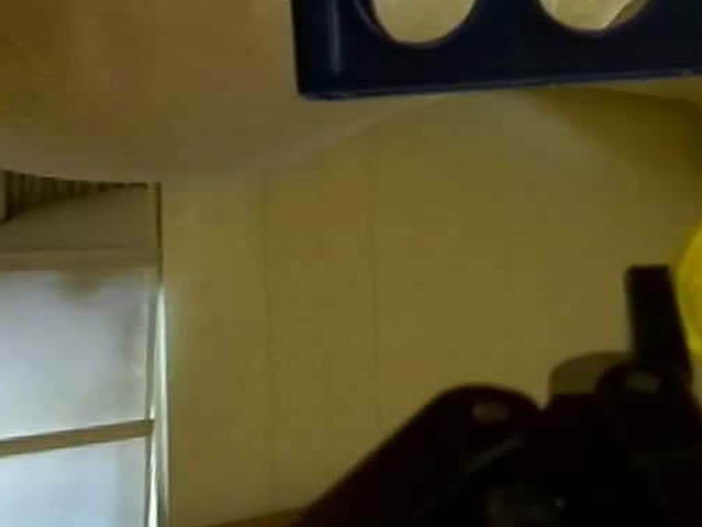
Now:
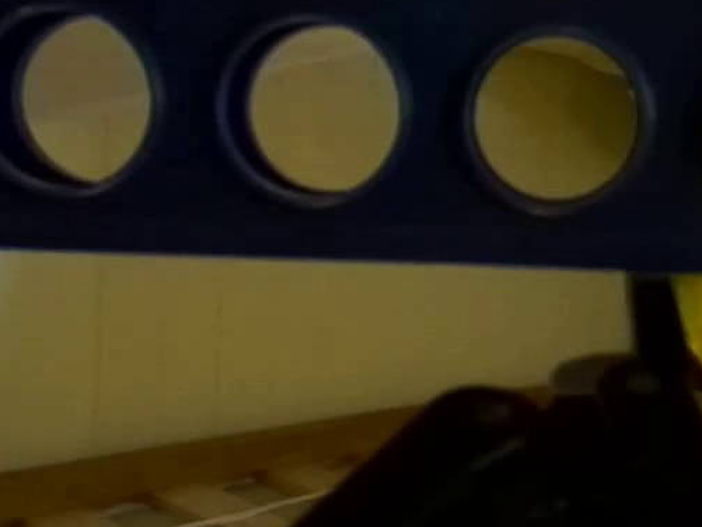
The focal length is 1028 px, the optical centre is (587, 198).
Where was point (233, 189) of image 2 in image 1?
[540, 31]
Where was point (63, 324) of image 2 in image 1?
[239, 387]
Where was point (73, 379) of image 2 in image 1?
[251, 438]
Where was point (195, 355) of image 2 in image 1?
[357, 410]
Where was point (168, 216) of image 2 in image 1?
[495, 56]
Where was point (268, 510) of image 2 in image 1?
out of view
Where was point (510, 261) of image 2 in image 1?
out of view
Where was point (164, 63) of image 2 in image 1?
out of view
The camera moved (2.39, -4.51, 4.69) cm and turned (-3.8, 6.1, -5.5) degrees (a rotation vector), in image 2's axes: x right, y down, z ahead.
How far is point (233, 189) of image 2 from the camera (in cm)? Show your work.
In image 1: (540, 31)
Lens distortion: small
Without the rotation = (540, 31) rotated by (3.8, -6.1, 5.5) degrees = (448, -51)
Parallax in y = -51 - 189 = -240 px
Pixels from centre = -51 - 198 = -249 px
Depth = (focal length * move down - pixels from centre * move ahead) / parallax = (1028 * (-4.51) - (-249) * 4.69) / (-240) = (-4636.28 - (-1167.81)) / (-240) = -3468.47 / (-240) = 14.5 cm
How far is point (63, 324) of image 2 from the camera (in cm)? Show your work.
In image 1: (239, 387)
Lens distortion: small
Without the rotation = (239, 387) rotated by (3.8, -6.1, 5.5) degrees = (102, 283)
Parallax in y = 283 - 324 = -41 px
Pixels from centre = 283 - 198 = 85 px
Depth = (focal length * move down - pixels from centre * move ahead) / parallax = (1028 * (-4.51) - 85 * 4.69) / (-41) = (-4636.28 - 398.65) / (-41) = -5034.93 / (-41) = 122.8 cm
